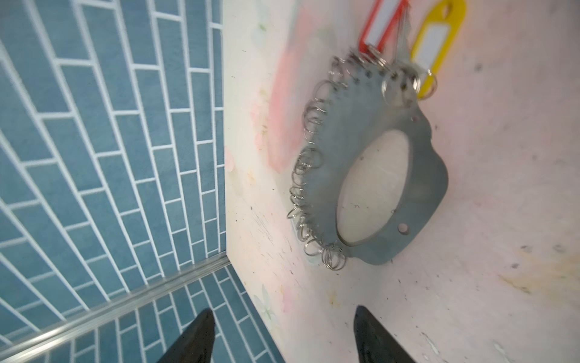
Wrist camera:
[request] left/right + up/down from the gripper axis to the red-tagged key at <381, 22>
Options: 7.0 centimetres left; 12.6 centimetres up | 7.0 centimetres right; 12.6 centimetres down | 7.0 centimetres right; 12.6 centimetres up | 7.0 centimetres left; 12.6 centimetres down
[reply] 7.0 centimetres right; 12.6 centimetres up
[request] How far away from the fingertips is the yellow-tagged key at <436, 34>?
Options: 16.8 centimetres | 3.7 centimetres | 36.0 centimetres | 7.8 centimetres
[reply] 16.8 centimetres
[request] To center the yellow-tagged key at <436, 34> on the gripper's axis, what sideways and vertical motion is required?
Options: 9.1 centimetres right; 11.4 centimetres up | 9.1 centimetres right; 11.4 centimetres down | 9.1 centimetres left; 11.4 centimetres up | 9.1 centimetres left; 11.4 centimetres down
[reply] 9.1 centimetres right; 11.4 centimetres up
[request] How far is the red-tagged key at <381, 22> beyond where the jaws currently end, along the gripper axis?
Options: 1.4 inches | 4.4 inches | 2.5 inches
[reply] 4.4 inches
